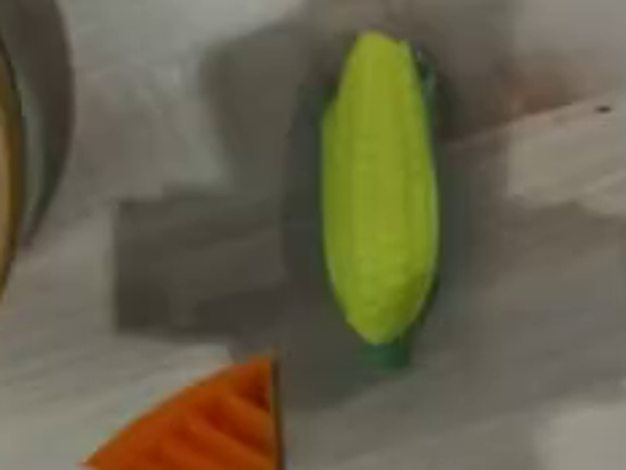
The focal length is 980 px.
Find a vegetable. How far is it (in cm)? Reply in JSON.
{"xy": [379, 187], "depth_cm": 27.1}
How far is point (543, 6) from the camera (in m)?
0.284
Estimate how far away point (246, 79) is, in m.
0.288
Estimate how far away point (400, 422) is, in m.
0.327
